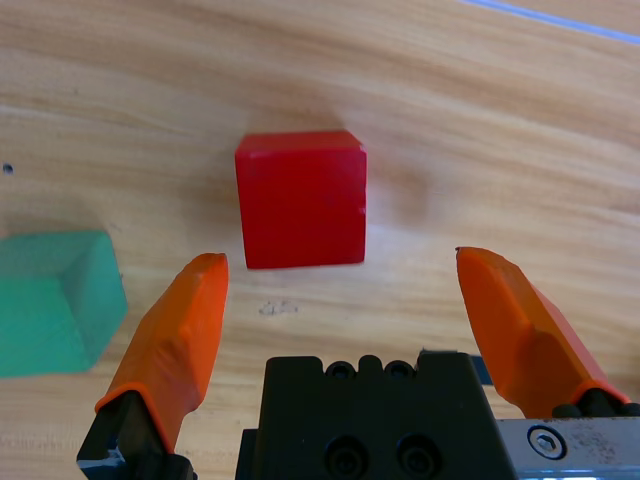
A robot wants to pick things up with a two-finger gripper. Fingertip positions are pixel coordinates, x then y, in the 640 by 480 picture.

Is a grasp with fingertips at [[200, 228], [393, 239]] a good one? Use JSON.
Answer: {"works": true}

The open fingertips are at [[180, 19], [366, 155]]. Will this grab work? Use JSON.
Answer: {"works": false, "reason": "slips"}

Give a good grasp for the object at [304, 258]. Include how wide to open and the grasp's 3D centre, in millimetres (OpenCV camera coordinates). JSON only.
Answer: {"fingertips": [[219, 191], [379, 185]], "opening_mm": 61, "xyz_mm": [-7, -21, 151]}

